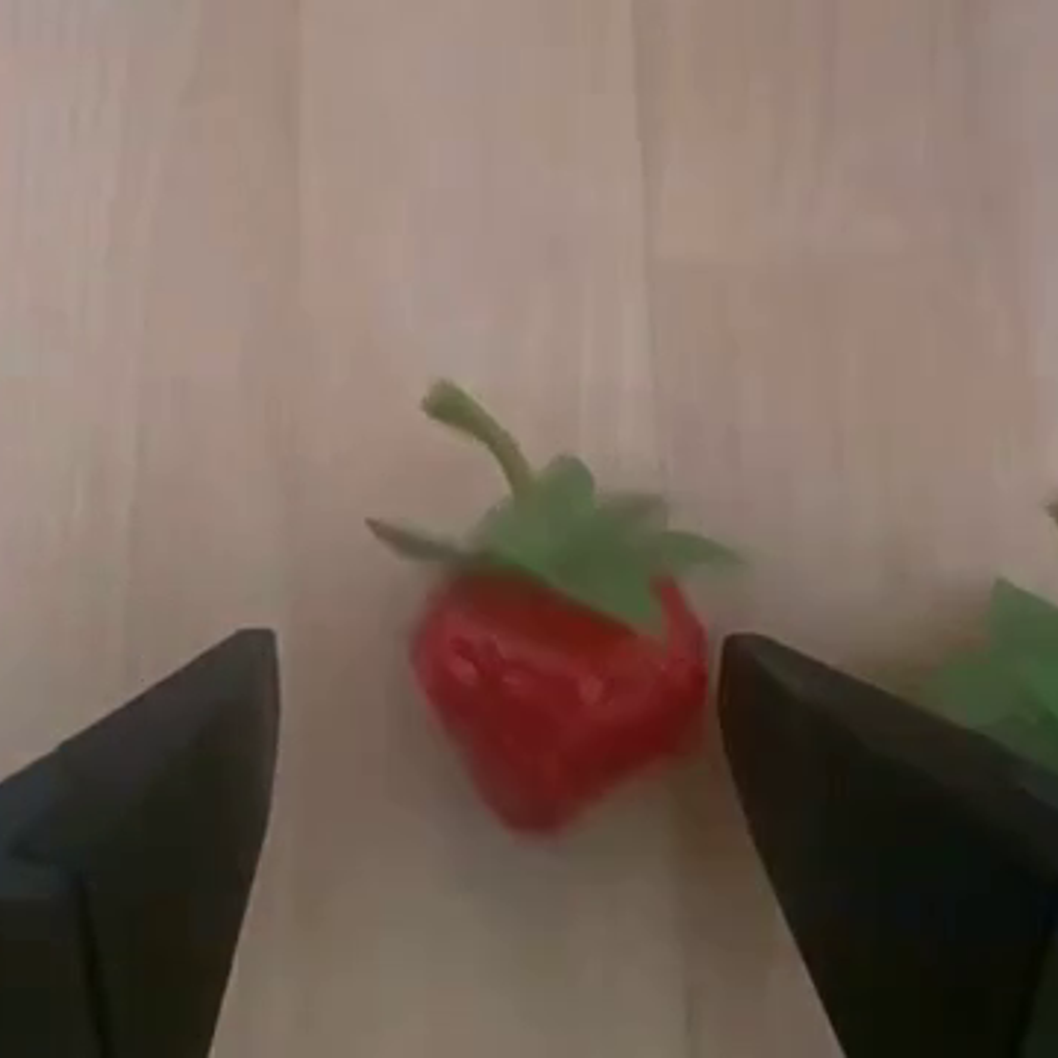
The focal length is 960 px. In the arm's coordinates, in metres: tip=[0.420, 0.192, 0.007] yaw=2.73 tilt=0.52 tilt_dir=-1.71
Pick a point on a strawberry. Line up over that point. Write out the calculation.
Strawberry: pixel (559, 636)
Going straight down, the gripper lands at: (514, 689)
Error right in the picture ≈ 0.005 m
Error up in the picture ≈ 0.006 m
Picture right, in the arm's axes = (cos(yaw), sin(yaw)) = (cos(2.73), sin(2.73)) = (-0.916, 0.400)
Picture up, in the arm's axes = (-sin(yaw), cos(yaw)) = (-0.400, -0.916)
Move = error right × picture right + error up × picture up = 0.005 × (-0.916, 0.400) + 0.006 × (-0.400, -0.916) = (-0.007, -0.003) m
New position = tip + move = (0.420, 0.192) + (-0.007, -0.003) = (0.413, 0.189) m
Distance to move = √((-0.007)² + (-0.003)²) = 0.008 m
Lined up already (within 0.02 m)? 0.008 < 0.02, so yes
